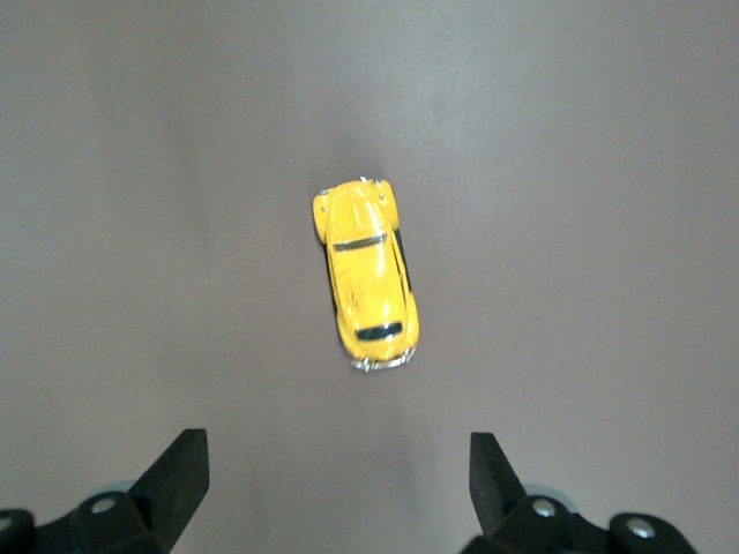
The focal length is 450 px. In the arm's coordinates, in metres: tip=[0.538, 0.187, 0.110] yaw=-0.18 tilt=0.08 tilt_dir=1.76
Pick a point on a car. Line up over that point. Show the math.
Car: pixel (366, 274)
Where the gripper would land: (358, 369)
Offset right in the picture ≈ 0.007 m
Offset up in the picture ≈ 0.059 m
Picture right, in the arm's axes = (cos(yaw), sin(yaw)) = (cos(-0.18), sin(-0.18)) = (0.984, -0.179)
Picture up, in the arm's axes = (-sin(yaw), cos(yaw)) = (0.179, 0.984)
Move = offset right × picture right + offset up × picture up = 0.007 × (0.984, -0.179) + 0.059 × (0.179, 0.984) = (0.017, 0.057) m
New position = tip + move = (0.538, 0.187) + (0.017, 0.057) = (0.555, 0.244) m
Distance to move = √(0.017² + 0.057²) = 0.059 m
Lined up already (within 0.02 m)? 0.059 ≥ 0.02, so no
